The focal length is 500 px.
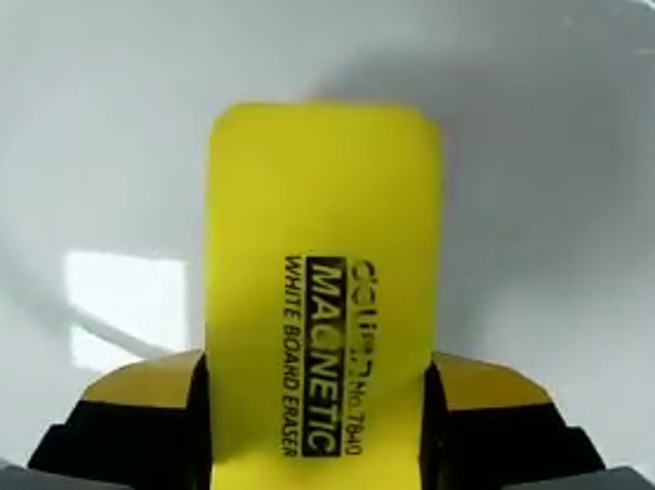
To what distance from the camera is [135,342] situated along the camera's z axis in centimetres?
17.0

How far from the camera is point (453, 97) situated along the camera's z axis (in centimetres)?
15.7

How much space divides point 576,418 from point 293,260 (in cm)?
14.9

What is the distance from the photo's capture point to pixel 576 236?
0.163 metres

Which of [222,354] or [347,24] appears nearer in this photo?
[222,354]

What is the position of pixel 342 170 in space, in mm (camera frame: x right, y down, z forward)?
(3, -14, 93)

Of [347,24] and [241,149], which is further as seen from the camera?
[347,24]

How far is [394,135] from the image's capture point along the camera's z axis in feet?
0.307

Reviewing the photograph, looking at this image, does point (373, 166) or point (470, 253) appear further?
point (470, 253)

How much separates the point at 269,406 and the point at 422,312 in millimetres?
35

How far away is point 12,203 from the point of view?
164 millimetres

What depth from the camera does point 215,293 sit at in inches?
3.69

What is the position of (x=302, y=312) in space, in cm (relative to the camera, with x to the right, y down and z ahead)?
(-0.5, 1.3, 9.4)

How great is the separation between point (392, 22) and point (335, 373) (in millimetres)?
117

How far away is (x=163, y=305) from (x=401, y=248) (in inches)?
4.12

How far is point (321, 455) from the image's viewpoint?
0.312 ft

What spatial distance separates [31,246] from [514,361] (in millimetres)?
184

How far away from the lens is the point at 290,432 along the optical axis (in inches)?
3.72

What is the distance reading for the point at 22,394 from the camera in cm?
17.6

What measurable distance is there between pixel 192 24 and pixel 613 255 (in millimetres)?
174

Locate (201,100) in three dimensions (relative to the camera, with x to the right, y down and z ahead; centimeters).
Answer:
(-4.3, -4.8, 15.8)
